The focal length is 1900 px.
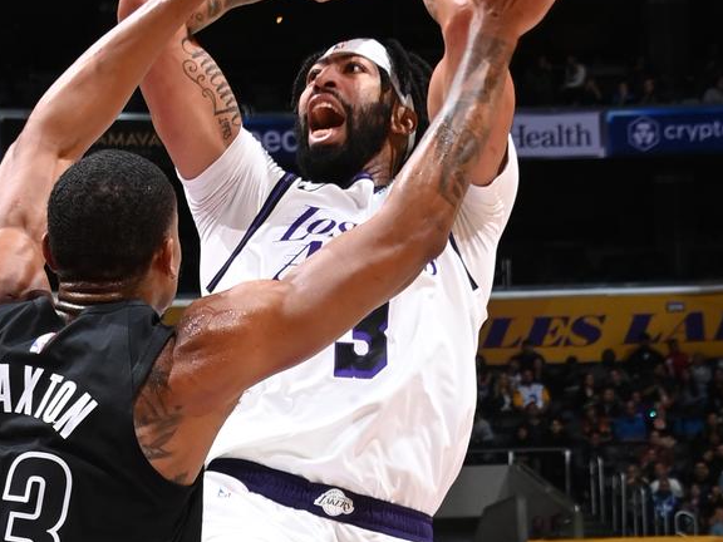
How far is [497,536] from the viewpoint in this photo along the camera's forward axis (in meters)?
25.7

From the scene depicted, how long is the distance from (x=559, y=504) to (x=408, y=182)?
2298 centimetres

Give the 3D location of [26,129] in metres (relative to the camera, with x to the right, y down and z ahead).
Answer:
(-0.78, -0.33, 4.40)

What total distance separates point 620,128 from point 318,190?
2540 centimetres

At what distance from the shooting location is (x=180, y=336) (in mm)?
3555

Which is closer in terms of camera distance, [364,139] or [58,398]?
[58,398]

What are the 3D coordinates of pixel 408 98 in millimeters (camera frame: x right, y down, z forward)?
(150, -551, 6068)

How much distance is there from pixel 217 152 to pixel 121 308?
2.28 metres

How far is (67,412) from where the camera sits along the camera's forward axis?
3.51 m

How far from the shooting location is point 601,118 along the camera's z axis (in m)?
30.8

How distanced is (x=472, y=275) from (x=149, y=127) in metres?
24.2

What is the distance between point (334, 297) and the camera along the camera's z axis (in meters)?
3.55

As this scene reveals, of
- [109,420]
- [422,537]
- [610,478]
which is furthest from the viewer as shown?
[610,478]

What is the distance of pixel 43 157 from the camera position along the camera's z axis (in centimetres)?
432

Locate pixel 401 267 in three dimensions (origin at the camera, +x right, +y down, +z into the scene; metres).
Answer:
(0.07, -0.01, 3.59)

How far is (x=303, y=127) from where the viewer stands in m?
5.98

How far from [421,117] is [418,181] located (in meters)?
2.55

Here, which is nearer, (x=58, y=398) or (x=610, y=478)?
(x=58, y=398)

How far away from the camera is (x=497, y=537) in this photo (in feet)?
84.2

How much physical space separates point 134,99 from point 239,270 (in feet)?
81.0

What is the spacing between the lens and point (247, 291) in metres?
3.58

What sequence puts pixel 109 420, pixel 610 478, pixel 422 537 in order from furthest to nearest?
pixel 610 478
pixel 422 537
pixel 109 420
